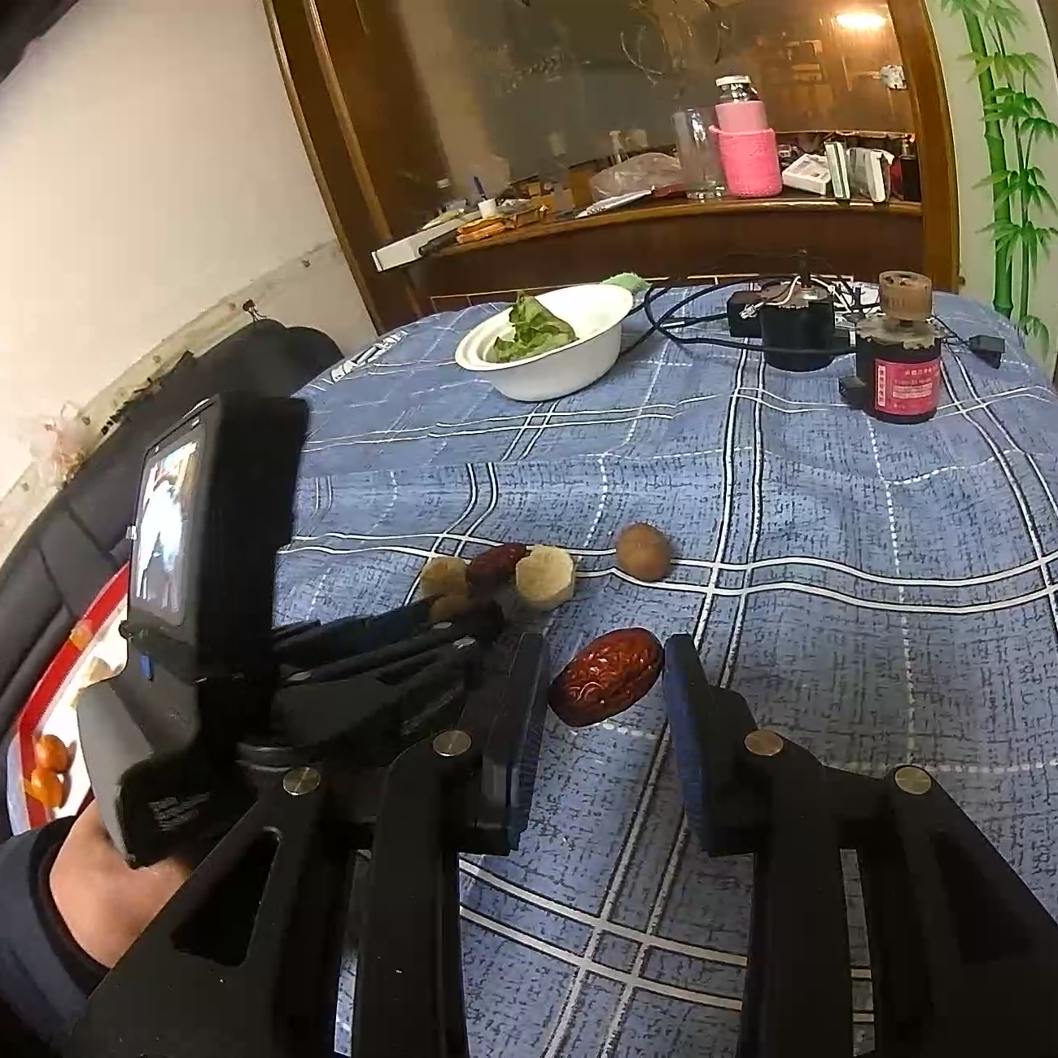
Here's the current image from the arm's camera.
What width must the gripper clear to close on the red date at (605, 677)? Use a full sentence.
A grasp on the red date at (605, 677) requires a jaw opening of about 1.8 cm.
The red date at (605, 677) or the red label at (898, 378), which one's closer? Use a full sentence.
For the red label at (898, 378) versus the red date at (605, 677), closer to the camera is the red date.
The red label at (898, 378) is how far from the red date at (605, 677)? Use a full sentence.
The 3D distance between the red date at (605, 677) and the red label at (898, 378) comes to 25.3 cm.
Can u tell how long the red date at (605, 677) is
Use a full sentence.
At full length, the red date at (605, 677) measures close to 3.1 cm.
